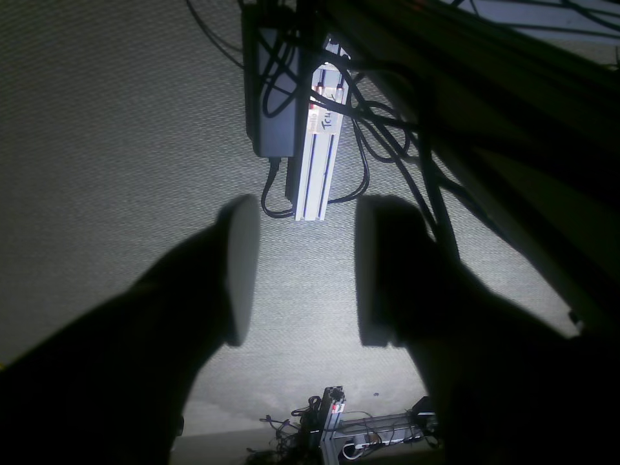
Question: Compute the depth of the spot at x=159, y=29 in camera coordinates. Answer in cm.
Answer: 52.0 cm from the camera.

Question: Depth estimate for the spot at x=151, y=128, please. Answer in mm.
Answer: I'd estimate 607 mm.

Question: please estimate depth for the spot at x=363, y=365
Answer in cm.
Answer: The depth is 112.5 cm.

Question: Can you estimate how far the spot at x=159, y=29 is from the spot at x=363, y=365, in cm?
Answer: Somewhere around 102.6 cm.

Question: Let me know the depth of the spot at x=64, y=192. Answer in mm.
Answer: 666 mm, roughly.

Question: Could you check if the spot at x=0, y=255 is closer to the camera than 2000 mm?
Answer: yes

